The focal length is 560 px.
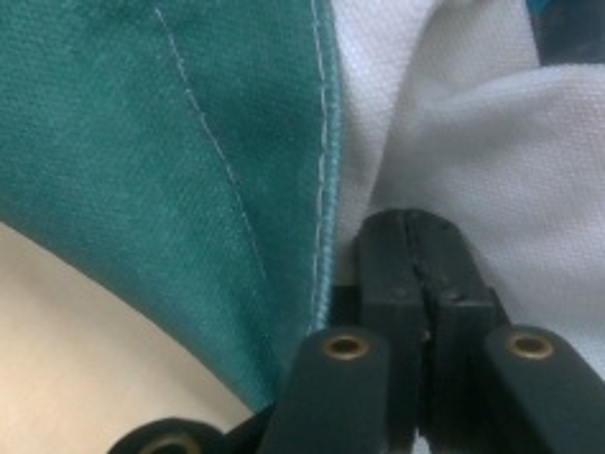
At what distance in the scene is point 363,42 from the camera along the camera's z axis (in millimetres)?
94

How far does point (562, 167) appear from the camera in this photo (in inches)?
3.62

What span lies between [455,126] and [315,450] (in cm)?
7.3

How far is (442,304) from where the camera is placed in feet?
0.253

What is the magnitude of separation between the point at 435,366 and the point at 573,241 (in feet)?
0.119

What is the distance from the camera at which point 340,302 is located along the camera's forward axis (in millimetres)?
91

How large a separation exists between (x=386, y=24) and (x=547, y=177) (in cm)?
3.9

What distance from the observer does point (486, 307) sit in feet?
0.252

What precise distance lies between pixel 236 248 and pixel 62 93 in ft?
0.145

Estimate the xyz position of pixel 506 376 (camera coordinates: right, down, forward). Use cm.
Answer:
(2.4, 1.8, 6.4)

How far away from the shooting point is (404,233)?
10.0 cm

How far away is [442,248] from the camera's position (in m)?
0.091

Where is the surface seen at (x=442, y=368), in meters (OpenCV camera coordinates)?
(0.020, 0.020, 0.079)

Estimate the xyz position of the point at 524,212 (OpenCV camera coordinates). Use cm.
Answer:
(4.2, -0.3, 10.1)

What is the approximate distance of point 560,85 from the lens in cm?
8.9

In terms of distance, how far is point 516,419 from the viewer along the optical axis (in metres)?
0.060
